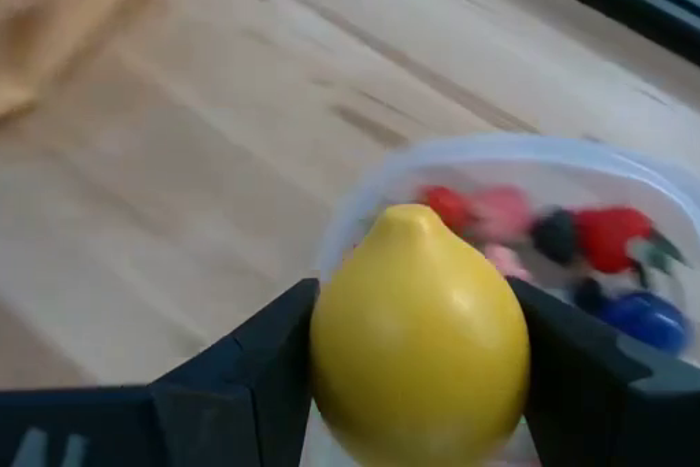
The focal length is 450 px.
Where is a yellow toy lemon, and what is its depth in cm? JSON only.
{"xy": [421, 337], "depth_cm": 7.3}
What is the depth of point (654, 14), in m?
0.24
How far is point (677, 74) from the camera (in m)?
0.24
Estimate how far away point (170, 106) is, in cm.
24.9
